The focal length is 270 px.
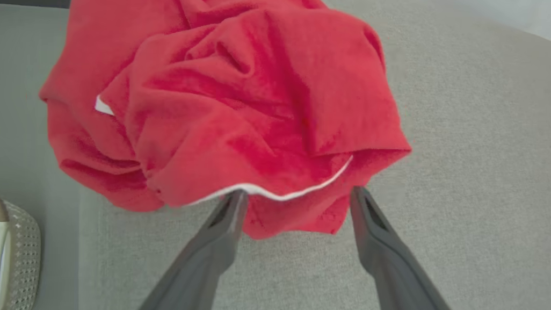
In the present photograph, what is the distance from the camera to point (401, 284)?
2.47 inches

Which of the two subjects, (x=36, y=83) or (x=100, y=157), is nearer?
(x=100, y=157)

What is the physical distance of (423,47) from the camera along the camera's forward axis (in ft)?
0.917

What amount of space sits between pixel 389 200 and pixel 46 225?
20.67 inches

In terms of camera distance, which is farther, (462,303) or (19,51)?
(19,51)

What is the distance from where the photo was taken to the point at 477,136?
0.244 metres

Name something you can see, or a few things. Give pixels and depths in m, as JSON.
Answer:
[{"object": "clothing", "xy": [237, 91], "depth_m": 0.120}, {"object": "seat", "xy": [495, 150], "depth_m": 0.243}]

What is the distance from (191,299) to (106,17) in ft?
0.458

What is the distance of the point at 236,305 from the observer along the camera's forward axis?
0.597ft

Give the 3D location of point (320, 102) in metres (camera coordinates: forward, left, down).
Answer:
(0.119, -0.021, -0.024)

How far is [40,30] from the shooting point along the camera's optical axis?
0.564 m

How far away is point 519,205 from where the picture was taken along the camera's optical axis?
227 mm

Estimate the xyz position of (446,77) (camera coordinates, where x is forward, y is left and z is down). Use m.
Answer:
(0.265, -0.180, -0.083)

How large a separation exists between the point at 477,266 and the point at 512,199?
0.271 feet

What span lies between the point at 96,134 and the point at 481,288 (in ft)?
0.973

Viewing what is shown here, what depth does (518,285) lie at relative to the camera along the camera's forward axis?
7.99 inches

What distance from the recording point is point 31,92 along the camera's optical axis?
52.6cm
